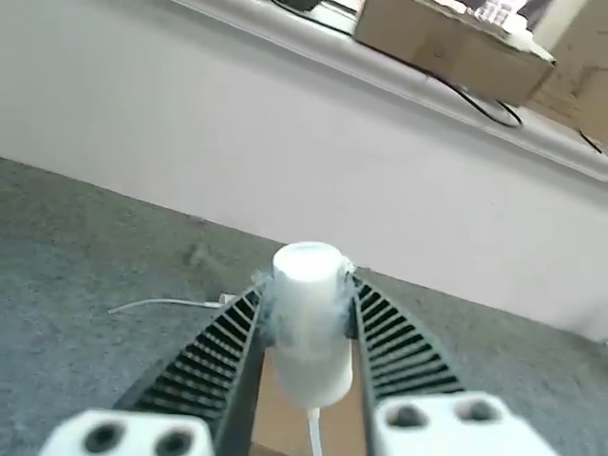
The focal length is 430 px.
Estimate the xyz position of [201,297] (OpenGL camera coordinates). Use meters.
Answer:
(-0.104, -0.071, -0.440)

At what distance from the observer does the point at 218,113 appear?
461 mm

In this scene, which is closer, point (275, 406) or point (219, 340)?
point (219, 340)

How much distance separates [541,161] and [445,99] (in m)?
0.158

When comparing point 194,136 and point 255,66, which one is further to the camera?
point 194,136

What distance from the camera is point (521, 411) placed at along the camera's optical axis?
1.584 ft

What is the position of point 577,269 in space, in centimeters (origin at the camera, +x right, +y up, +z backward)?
(37.1, -5.6, -58.4)

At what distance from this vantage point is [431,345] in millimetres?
97

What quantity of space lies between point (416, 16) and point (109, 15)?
28.2 cm

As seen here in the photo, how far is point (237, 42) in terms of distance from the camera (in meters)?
0.415

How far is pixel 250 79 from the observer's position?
0.438 metres

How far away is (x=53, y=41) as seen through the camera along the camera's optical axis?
41.6 cm

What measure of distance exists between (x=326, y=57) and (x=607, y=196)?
0.382 meters

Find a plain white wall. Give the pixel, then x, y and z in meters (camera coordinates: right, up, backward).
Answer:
(286, 142), at (-0.019, 0.096, -0.482)

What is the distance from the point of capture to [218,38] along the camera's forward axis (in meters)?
0.413

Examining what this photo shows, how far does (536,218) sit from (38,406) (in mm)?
551

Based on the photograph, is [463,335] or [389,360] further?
[463,335]

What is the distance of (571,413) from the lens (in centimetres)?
51.0
